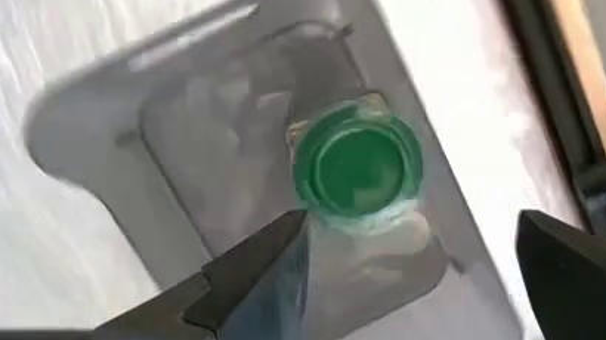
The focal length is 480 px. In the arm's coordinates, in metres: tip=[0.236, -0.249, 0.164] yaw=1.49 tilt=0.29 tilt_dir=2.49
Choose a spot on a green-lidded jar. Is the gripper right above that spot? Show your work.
Green-lidded jar: pixel (355, 166)
Spot straight below the gripper: (383, 190)
Error right in the image ≈ -0.010 m
Error up in the image ≈ 0.008 m
Image right, in the arm's axes = (cos(yaw), sin(yaw)) = (cos(1.49), sin(1.49)) = (0.081, 0.997)
Image up, in the arm's axes = (-sin(yaw), cos(yaw)) = (-0.997, 0.081)
Move = error right × image right + error up × image up = -0.010 × (0.081, 0.997) + 0.008 × (-0.997, 0.081) = (-0.009, -0.009) m
New position = tip + move = (0.236, -0.249) + (-0.009, -0.009) = (0.227, -0.258) m
Length of the move = √((-0.009)² + (-0.009)²) = 0.013 m
Lined up (within 0.02 m)? 0.013 < 0.02, so yes
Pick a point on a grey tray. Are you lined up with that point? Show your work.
Grey tray: pixel (175, 102)
Spot straight below the gripper: (383, 190)
Error right in the image ≈ -0.091 m
Error up in the image ≈ 0.026 m
Image right, in the arm's axes = (cos(yaw), sin(yaw)) = (cos(1.49), sin(1.49)) = (0.081, 0.997)
Image up, in the arm's axes = (-sin(yaw), cos(yaw)) = (-0.997, 0.081)
Move = error right × image right + error up × image up = -0.091 × (0.081, 0.997) + 0.026 × (-0.997, 0.081) = (-0.033, -0.089) m
New position = tip + move = (0.236, -0.249) + (-0.033, -0.089) = (0.203, -0.338) m
Length of the move = √((-0.033)² + (-0.089)²) = 0.095 m
Lined up (within 0.02 m)? 0.095 ≥ 0.02, so no
